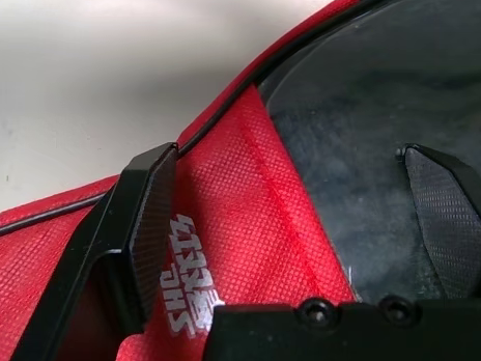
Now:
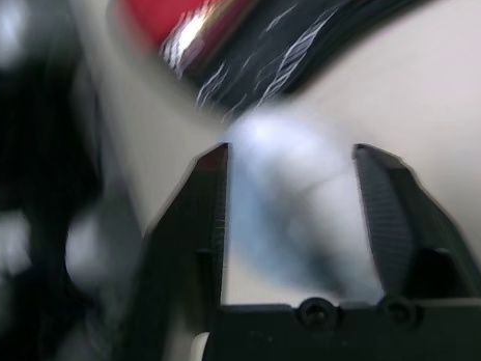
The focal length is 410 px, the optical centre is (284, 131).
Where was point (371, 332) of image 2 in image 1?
on the gripper
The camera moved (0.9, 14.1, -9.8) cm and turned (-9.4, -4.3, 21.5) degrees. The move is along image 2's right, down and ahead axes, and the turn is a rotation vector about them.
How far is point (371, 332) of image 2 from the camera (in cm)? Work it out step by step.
In image 1: it moves with the camera, so can't triangulate
Estimated depth: about 6.2 cm
